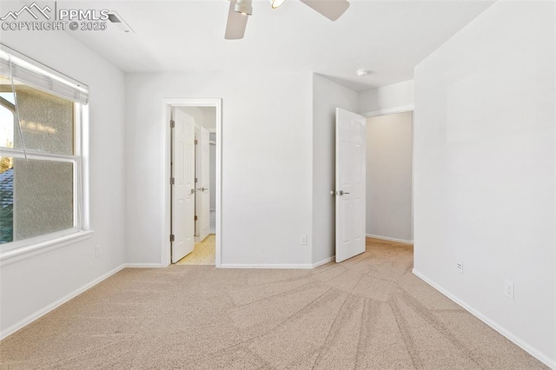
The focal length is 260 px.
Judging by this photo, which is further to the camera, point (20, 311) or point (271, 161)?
point (271, 161)

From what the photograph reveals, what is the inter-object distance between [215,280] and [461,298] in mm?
2449

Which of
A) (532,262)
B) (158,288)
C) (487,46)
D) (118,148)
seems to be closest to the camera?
(532,262)

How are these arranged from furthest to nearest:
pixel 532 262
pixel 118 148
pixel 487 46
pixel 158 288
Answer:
pixel 118 148 > pixel 158 288 > pixel 487 46 > pixel 532 262

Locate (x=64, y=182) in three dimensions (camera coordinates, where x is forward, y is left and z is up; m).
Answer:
(2.53, 2.10, 0.02)

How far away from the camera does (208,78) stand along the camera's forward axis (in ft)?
11.0

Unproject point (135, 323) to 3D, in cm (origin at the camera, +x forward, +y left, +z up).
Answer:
(203, 113, -109)

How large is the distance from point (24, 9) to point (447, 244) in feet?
13.8

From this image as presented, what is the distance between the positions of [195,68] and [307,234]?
2536 millimetres

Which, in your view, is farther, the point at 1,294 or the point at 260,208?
the point at 260,208

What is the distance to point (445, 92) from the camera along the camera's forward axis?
259 cm

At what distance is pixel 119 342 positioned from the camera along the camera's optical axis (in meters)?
1.79

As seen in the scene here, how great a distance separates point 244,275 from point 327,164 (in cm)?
181

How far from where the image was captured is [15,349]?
5.65 ft

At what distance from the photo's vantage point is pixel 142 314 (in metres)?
2.16

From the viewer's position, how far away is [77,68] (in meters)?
2.58

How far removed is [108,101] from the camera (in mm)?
3027

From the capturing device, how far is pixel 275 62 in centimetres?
304

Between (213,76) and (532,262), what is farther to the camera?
(213,76)

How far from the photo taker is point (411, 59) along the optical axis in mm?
2973

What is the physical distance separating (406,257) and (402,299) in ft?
5.00

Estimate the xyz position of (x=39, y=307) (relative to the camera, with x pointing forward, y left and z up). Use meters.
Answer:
(2.14, 1.98, -1.02)

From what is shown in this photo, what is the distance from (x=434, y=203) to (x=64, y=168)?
12.5ft
